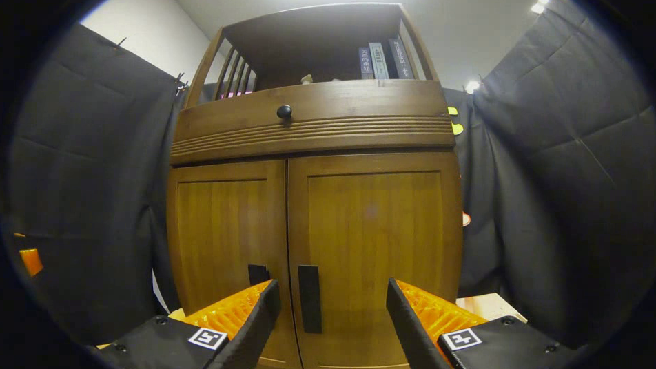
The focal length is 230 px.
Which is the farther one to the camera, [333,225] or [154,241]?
[154,241]

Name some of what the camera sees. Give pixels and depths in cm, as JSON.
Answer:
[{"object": "wooden shoe cabinet", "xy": [314, 211], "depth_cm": 33.6}, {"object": "round knob", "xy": [284, 111], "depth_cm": 34.9}, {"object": "dark vertical handle", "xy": [308, 299], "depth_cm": 30.1}]

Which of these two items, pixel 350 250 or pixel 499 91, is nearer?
pixel 350 250

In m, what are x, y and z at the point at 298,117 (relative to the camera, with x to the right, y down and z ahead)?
(-0.052, -0.132, 0.363)

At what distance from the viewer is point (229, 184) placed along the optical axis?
36.3 centimetres

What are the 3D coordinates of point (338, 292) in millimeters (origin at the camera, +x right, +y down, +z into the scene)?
(16, 196, 313)

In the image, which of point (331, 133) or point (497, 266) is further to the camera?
point (497, 266)

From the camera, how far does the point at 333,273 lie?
0.319 metres

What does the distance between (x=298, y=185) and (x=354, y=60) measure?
0.677 m

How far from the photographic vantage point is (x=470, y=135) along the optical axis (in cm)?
105.8

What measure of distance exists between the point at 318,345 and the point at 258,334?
325 millimetres

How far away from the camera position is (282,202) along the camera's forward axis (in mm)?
346

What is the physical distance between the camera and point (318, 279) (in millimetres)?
304

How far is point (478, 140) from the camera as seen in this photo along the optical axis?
1.020m

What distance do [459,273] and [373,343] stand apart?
0.209 meters

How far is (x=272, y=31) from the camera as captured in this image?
567mm

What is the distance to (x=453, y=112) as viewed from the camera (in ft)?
3.676

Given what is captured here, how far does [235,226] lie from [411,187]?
0.300 metres
